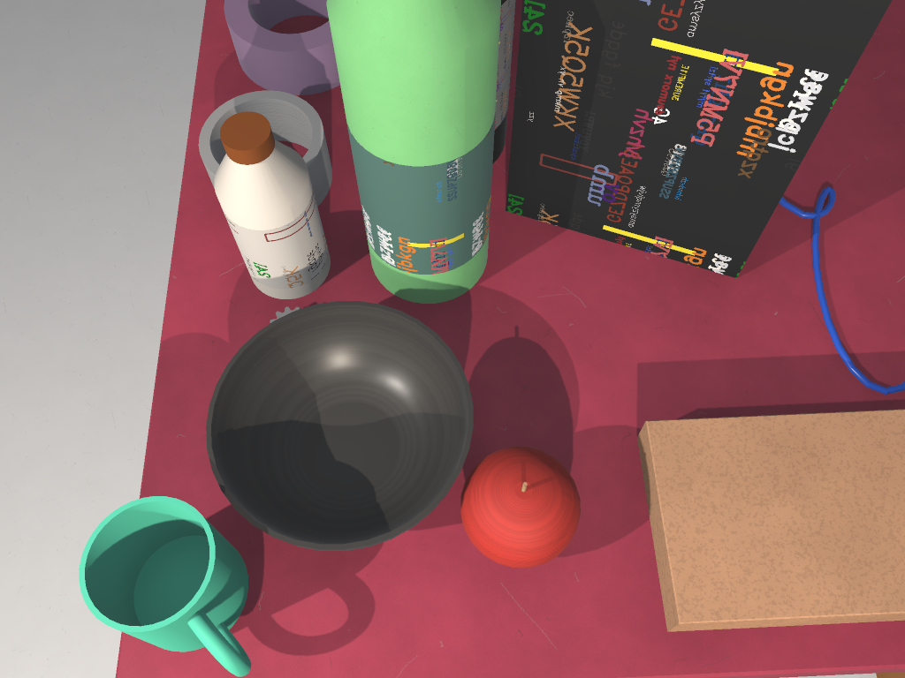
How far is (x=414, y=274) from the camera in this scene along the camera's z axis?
57.3 centimetres

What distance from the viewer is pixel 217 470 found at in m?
0.489

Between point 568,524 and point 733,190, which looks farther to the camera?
point 733,190

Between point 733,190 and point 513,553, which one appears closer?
point 513,553

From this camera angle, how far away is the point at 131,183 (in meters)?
1.706

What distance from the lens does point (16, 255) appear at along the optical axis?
162.6 cm

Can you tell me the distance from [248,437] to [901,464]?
40.9 cm

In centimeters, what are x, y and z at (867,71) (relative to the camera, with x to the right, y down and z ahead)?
(35.2, -22.8, 70.8)

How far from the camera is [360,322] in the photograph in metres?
0.553

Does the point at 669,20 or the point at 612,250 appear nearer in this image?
the point at 669,20

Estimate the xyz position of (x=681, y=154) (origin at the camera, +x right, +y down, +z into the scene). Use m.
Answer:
(0.145, -0.116, 0.526)

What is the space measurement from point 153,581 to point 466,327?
0.864 feet

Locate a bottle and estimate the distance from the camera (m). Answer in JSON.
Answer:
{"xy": [270, 208], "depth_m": 0.517}

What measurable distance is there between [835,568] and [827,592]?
1.5 centimetres

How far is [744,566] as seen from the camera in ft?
1.595

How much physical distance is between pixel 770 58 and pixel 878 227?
25.5cm

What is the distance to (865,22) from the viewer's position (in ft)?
1.332

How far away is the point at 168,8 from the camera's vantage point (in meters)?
1.941
